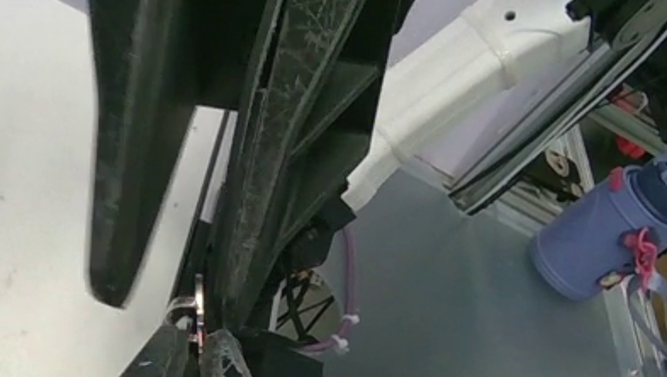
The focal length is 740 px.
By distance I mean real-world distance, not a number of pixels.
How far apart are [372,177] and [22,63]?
1.136 feet

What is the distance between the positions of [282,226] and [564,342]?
2.397 ft

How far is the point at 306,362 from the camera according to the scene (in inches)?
23.47

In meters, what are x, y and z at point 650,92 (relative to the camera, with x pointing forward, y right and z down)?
(1.431, 0.559, -0.166)

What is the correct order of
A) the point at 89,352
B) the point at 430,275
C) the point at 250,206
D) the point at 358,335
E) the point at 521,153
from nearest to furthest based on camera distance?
the point at 250,206
the point at 89,352
the point at 358,335
the point at 430,275
the point at 521,153

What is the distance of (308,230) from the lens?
1.692 ft

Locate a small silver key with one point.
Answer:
(201,325)

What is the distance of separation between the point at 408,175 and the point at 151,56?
0.727m

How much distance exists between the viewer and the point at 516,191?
983 millimetres

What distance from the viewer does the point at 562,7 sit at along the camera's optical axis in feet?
1.643

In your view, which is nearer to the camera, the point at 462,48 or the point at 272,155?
the point at 272,155

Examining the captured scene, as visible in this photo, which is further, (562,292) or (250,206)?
(562,292)

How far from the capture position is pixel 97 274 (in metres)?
0.148

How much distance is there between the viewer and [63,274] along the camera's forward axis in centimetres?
52.6

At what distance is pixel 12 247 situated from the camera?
0.518 meters

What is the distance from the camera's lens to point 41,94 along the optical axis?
63.2 cm

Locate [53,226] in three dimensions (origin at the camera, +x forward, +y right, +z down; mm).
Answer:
(548, -218, 29)
